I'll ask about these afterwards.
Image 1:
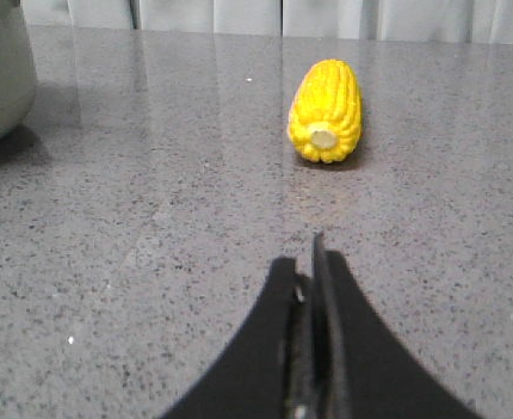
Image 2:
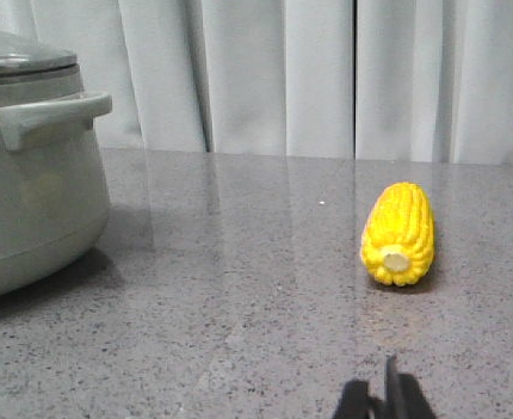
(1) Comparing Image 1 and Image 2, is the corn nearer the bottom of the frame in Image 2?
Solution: yes
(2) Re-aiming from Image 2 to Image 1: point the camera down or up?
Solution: down
